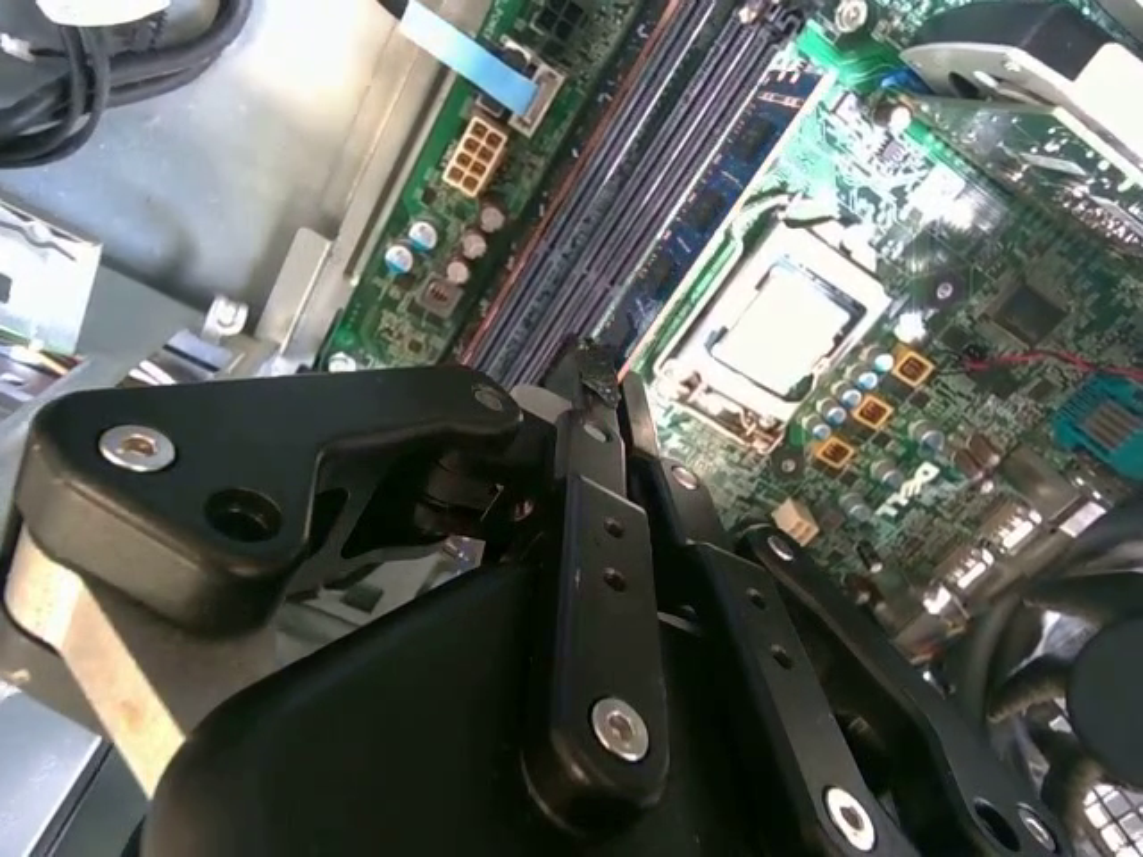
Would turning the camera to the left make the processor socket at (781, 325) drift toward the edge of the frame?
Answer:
Yes
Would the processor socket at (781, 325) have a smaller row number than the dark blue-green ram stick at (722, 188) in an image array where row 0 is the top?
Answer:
No
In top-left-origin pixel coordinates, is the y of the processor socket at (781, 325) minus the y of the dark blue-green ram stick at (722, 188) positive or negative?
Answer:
Positive
